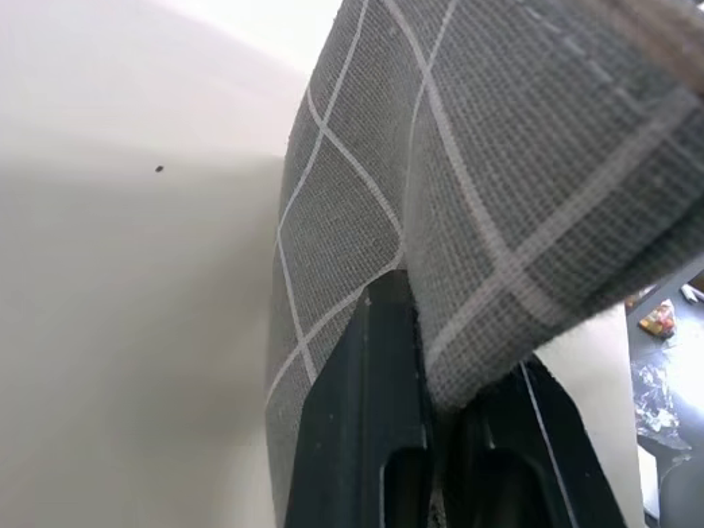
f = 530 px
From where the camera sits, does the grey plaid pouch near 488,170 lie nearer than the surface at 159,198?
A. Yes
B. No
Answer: A
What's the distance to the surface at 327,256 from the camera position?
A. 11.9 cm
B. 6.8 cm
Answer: A
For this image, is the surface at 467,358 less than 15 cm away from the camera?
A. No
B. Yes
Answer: B
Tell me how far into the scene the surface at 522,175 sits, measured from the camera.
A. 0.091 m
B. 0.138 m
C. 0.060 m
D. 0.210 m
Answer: C
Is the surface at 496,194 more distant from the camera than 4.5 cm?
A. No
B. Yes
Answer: B
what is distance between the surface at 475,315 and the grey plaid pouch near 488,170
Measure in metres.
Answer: 0.018 m
